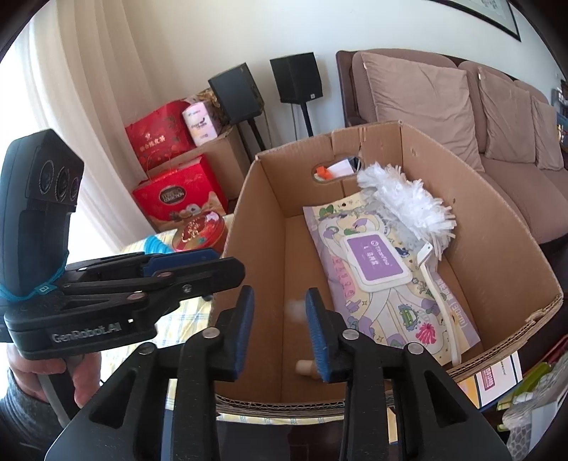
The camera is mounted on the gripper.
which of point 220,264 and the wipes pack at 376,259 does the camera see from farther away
the wipes pack at 376,259

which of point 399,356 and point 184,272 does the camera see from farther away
point 184,272

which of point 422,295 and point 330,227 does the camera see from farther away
point 330,227

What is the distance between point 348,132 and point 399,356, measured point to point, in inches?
~12.8 inches

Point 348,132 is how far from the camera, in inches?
~12.0 inches

